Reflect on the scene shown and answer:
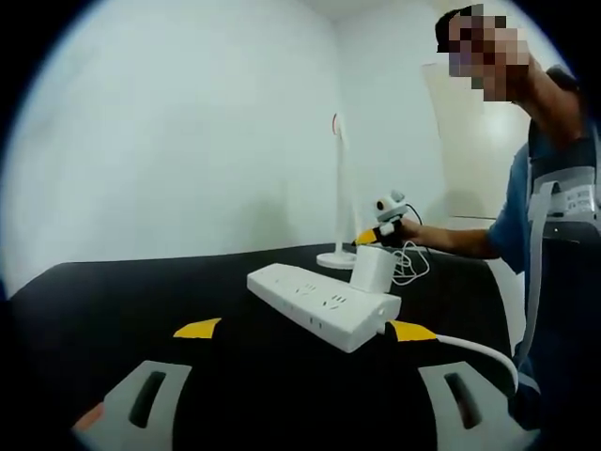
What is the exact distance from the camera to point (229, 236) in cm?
62.9

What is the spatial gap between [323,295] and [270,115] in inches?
28.58

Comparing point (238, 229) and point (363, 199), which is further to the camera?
point (363, 199)

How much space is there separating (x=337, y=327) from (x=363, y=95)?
1.158 metres

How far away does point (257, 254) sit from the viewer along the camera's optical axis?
653 millimetres

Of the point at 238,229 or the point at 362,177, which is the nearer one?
the point at 238,229

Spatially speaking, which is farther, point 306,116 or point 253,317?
point 306,116

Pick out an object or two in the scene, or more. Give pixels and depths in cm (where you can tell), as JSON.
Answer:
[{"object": "white cord", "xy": [475, 346]}, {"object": "white desk lamp", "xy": [342, 202], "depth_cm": 55.9}, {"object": "white plug adapter", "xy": [373, 268], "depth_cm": 21.9}, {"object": "black table", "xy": [141, 301], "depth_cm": 20.8}, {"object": "white power strip", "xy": [319, 305], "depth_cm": 19.9}]

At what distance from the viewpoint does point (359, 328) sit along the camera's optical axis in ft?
0.519

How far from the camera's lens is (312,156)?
33.31 inches

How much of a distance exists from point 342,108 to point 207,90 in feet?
2.538

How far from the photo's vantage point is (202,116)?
19.95 inches

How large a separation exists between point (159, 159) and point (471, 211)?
1.094m

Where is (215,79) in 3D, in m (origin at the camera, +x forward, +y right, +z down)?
(0.503, -0.325, -0.546)

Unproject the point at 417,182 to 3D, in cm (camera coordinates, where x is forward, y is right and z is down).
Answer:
(75.6, 48.8, -21.3)

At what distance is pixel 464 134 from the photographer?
541 millimetres

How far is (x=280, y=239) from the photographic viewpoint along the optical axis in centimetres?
76.9

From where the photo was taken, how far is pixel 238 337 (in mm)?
175
